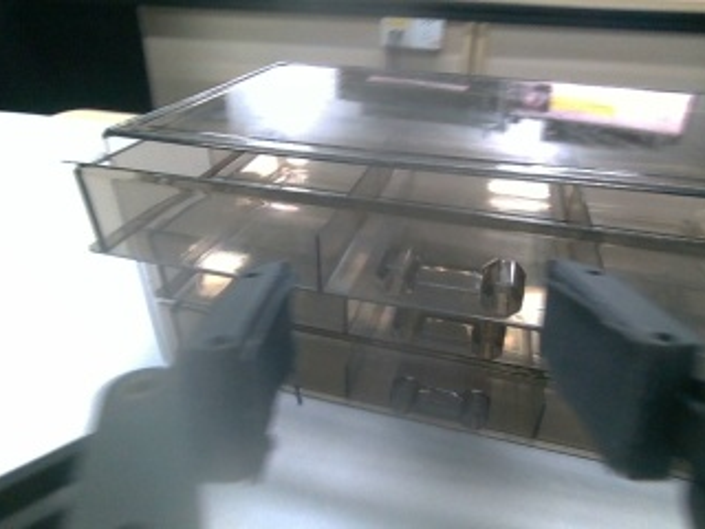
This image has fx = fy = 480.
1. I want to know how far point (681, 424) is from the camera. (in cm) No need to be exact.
7 centimeters
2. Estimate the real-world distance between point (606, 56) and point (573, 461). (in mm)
1423 millimeters
